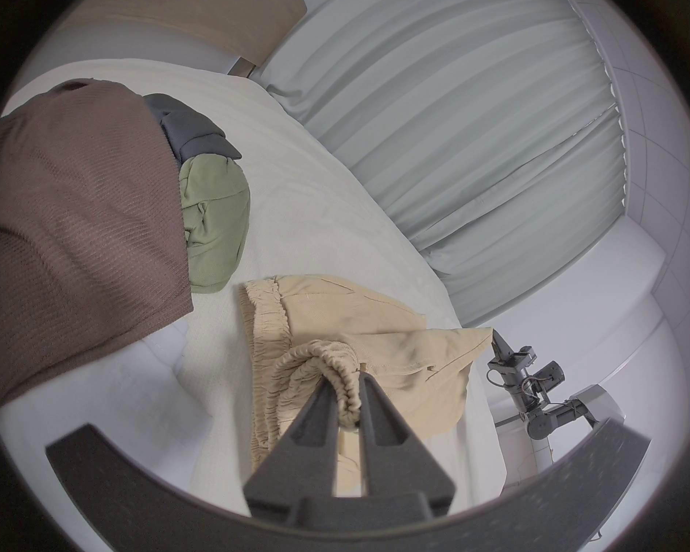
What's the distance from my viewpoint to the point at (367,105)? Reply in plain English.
Roughly 30 inches.

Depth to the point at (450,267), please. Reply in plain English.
Close to 54 inches.

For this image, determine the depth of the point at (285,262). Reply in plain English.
Roughly 9 inches.

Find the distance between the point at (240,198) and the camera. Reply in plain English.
Close to 7 inches.

